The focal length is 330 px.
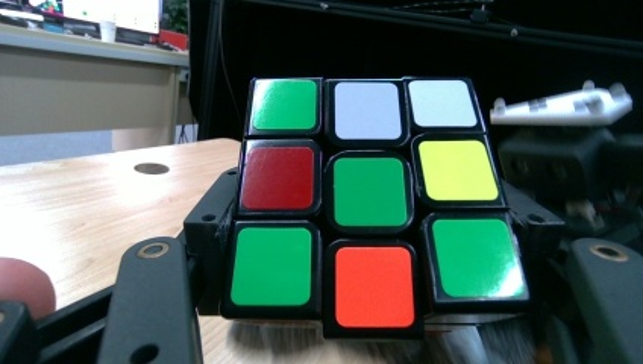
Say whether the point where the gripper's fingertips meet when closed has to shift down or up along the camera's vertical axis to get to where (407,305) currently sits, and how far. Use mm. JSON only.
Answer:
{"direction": "down", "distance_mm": 18}

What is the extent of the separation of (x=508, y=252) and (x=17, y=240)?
386 millimetres

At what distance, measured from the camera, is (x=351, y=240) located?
0.245 feet

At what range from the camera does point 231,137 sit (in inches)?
63.51

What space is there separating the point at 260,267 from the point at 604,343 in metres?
0.060

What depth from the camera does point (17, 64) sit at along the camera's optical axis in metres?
1.204

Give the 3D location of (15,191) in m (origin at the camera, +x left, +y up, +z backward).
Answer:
(0.340, -0.011, -0.364)

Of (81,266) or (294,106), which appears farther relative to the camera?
(81,266)

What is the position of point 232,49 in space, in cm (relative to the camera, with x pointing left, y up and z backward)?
(38.9, 58.4, -144.4)

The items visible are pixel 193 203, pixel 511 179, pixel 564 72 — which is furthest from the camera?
pixel 564 72

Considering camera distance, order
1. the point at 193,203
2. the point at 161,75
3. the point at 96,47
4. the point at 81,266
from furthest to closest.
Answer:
the point at 161,75
the point at 96,47
the point at 193,203
the point at 81,266

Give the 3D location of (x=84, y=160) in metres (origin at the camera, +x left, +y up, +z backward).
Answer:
(0.347, 0.032, -0.478)

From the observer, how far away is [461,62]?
1.099 m

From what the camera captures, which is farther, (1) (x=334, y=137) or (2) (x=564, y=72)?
(2) (x=564, y=72)

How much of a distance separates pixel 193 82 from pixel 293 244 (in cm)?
166.2

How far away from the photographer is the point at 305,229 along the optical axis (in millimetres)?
75

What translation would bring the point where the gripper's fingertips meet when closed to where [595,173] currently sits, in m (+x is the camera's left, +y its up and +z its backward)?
(-0.118, 0.011, -0.038)

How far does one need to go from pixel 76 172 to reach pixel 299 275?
49.0 cm

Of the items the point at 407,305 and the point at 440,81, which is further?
the point at 440,81

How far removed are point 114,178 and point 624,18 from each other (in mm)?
1305

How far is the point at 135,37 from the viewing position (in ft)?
5.772

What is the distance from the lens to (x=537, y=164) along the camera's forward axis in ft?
0.543

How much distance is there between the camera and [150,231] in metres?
0.351

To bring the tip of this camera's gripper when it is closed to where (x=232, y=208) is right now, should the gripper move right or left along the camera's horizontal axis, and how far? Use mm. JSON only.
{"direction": "left", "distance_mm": 31}

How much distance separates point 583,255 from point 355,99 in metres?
0.061

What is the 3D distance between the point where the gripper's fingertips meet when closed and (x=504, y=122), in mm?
115

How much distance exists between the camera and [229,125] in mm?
1583
